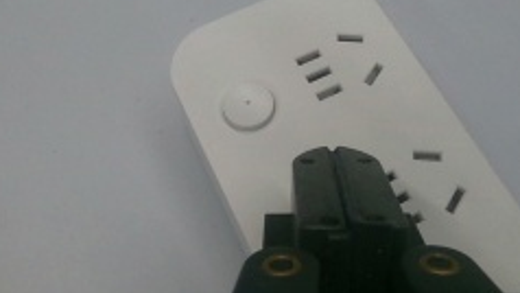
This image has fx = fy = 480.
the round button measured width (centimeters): 1.4
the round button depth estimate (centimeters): 13.0
